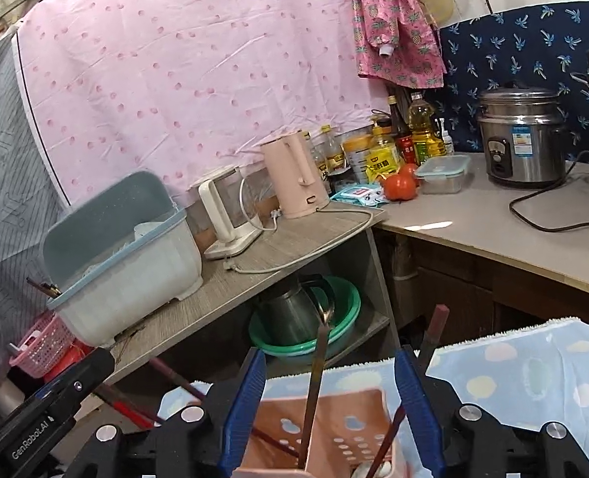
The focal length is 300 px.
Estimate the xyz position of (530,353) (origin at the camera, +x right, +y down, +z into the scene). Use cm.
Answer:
(28.3, 13.0, 26.9)

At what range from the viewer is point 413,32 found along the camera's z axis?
85.2 cm

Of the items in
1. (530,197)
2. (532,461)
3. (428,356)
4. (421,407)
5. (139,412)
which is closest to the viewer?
(532,461)

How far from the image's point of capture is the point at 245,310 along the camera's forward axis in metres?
0.986

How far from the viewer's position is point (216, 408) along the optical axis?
7.8cm

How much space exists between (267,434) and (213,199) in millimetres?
620

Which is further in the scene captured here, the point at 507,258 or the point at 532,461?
the point at 507,258

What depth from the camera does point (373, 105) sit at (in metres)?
1.095

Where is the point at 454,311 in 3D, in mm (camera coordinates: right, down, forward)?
(475, 207, 807)

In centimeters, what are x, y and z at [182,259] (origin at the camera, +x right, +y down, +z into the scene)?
(-25.3, 4.1, 66.0)

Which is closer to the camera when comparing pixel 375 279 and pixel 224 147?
pixel 375 279

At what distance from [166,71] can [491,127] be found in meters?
0.912

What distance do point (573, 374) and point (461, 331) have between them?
66.1 centimetres

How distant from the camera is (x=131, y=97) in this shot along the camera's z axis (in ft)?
2.400

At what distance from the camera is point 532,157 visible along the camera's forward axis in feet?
1.869

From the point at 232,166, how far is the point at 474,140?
924mm

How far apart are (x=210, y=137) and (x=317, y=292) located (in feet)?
1.869

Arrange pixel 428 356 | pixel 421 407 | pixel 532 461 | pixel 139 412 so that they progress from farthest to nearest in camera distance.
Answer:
pixel 139 412
pixel 428 356
pixel 421 407
pixel 532 461

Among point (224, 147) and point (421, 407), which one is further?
point (224, 147)

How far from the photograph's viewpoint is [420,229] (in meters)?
0.640

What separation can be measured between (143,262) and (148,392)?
32.5 cm

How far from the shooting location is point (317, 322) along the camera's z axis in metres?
0.852

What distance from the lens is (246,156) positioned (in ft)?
3.120
